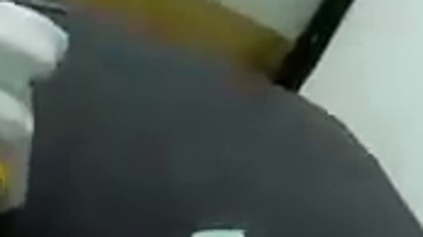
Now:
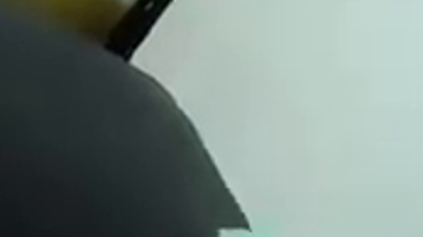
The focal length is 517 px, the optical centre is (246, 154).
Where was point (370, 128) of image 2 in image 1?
out of view
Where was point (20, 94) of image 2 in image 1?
[239, 151]
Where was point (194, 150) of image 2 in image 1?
[382, 182]
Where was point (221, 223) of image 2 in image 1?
out of view
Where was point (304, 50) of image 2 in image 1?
out of view
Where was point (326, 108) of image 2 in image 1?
out of view
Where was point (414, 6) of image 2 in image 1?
out of view
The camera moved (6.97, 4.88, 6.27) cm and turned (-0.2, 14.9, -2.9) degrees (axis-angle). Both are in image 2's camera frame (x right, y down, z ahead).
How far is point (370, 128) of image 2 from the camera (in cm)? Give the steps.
Match in image 1: out of view, so can't triangulate
Depth ≈ 51.3 cm
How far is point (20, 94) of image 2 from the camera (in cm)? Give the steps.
Match in image 1: (239, 151)
Lens distortion: too large to triangulate
Depth ≈ 45.9 cm
